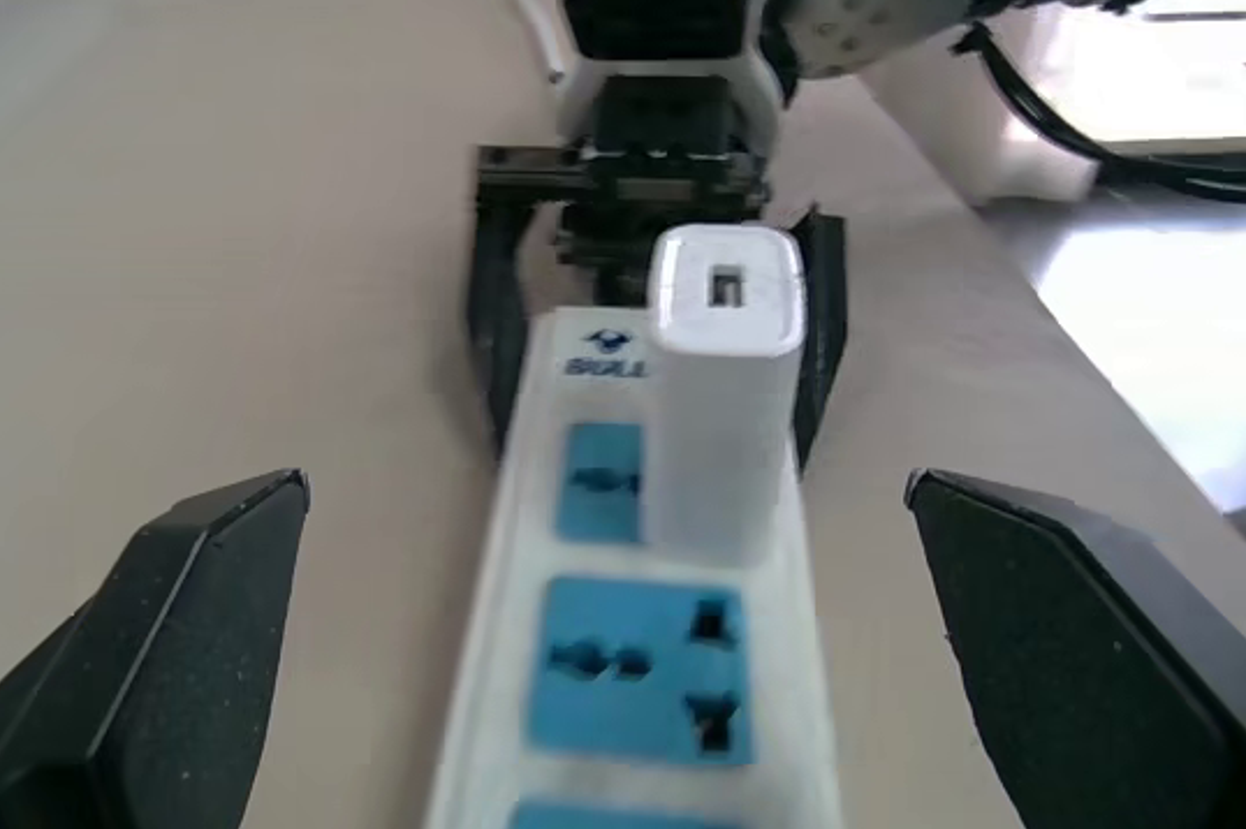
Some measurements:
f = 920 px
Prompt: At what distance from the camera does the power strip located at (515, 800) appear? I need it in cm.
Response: 12.9 centimetres

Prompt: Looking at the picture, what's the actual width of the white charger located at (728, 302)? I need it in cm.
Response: 2.2 centimetres

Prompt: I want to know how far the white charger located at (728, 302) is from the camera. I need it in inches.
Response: 5.6 inches

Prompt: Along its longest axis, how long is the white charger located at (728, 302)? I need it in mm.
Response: 57 millimetres

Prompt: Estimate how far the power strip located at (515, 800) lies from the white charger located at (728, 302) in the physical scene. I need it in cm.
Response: 8.0 centimetres

